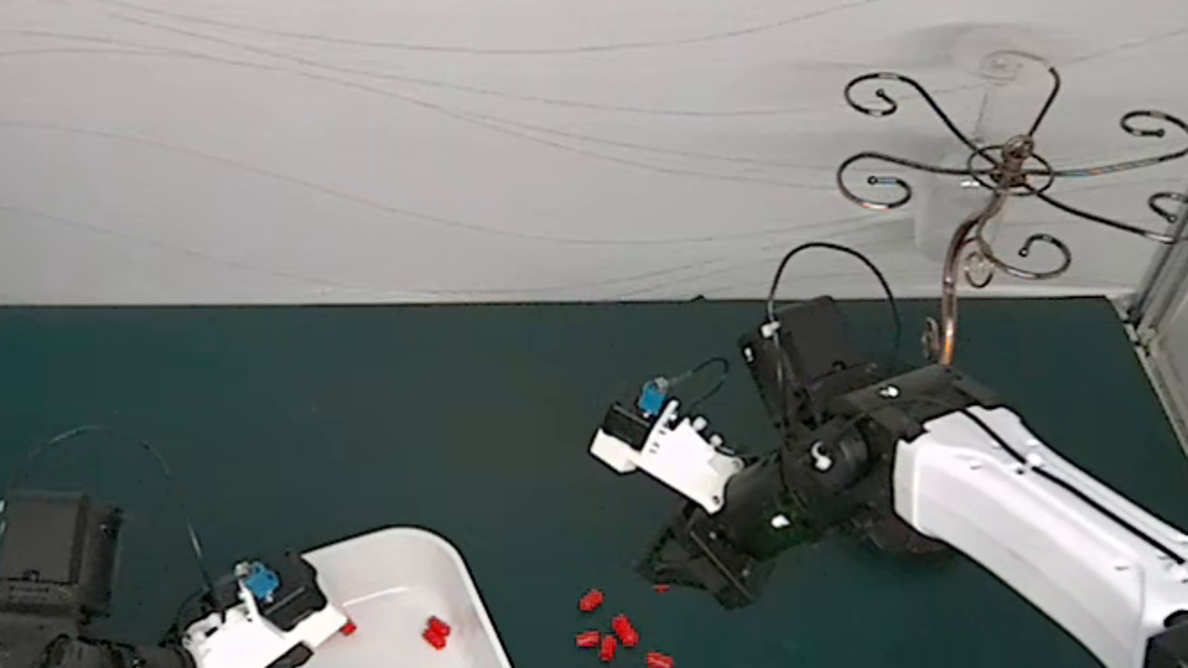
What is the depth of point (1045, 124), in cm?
91.2
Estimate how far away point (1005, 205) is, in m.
0.884
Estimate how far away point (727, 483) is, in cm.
83.3
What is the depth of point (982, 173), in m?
0.887
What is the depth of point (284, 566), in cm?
70.3
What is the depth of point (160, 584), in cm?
72.0
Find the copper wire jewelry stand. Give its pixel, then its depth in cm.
(1013, 182), 88.0 cm
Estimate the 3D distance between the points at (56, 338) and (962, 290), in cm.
81.0
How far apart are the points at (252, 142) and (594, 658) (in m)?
0.517
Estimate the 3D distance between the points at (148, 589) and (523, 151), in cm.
58.0
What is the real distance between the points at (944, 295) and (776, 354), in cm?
27.5
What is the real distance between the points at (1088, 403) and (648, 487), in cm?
57.5
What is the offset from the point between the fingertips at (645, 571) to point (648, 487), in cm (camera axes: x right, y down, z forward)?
-0.7, -6.2, -7.7
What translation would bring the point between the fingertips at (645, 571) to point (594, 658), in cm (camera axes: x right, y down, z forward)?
-2.7, 7.6, 9.3
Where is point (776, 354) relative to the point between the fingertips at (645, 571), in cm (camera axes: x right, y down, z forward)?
6.1, -14.3, -13.4
